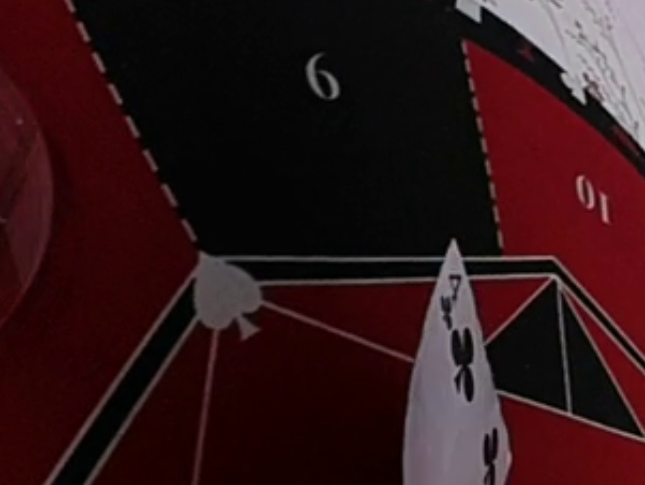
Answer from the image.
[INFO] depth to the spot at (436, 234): 7.0 inches
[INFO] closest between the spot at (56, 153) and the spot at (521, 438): the spot at (56, 153)
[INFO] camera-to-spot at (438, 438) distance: 4.6 inches
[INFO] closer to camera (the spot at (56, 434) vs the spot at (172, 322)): the spot at (56, 434)
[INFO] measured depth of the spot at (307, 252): 6.0 inches
